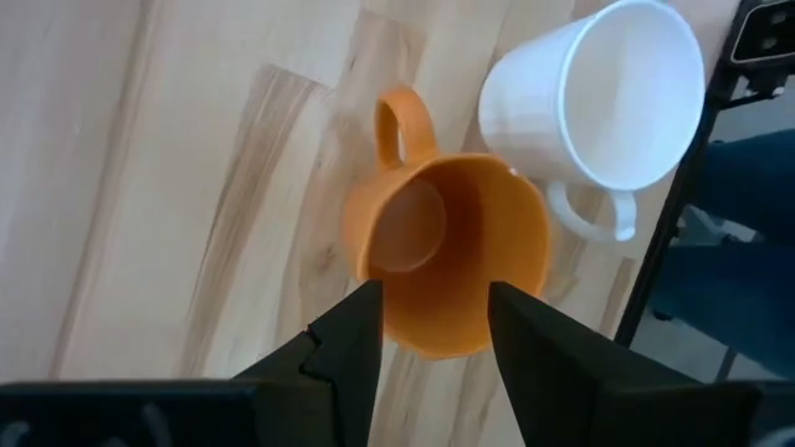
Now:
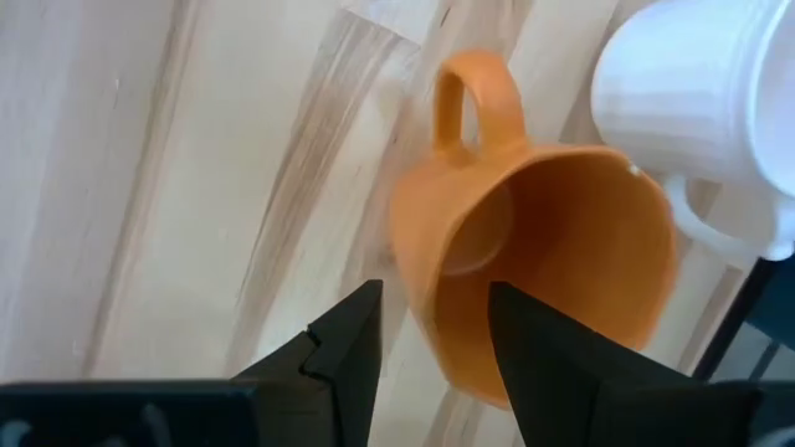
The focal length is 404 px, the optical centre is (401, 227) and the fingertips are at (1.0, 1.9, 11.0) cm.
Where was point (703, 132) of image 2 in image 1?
[549, 143]
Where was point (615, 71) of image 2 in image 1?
[499, 99]
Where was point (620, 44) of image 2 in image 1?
[499, 77]
